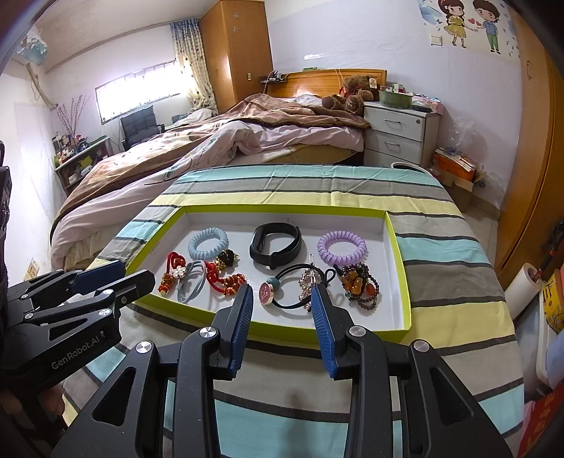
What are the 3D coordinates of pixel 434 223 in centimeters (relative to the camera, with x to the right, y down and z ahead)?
(21.8, -1.8, 25.1)

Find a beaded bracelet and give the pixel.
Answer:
(360, 285)

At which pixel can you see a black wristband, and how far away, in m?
(275, 243), 0.256 m

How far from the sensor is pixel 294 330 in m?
0.141

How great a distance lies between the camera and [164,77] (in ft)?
6.460

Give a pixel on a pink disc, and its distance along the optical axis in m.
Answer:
(265,292), 0.189 m

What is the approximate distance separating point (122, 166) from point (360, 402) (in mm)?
1452

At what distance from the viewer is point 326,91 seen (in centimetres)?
160.5

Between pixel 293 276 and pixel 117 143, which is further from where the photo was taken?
pixel 117 143

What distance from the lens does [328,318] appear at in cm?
8.7

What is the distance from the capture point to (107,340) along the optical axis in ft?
0.242

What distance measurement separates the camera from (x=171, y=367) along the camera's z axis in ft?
0.205

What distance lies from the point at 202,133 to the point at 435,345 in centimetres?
155.4

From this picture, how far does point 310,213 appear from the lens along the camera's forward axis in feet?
0.849

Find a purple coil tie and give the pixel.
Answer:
[340,248]

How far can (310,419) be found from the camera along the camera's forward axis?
11.0cm

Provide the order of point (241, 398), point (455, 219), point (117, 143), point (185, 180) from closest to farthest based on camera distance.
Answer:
point (241, 398), point (455, 219), point (185, 180), point (117, 143)

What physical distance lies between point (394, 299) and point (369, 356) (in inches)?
5.07

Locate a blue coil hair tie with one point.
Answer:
[208,243]

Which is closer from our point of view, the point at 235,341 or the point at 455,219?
the point at 235,341

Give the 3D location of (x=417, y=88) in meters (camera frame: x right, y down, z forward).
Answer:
(0.981, -1.054, 1.044)

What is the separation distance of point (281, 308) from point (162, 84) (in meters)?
3.153
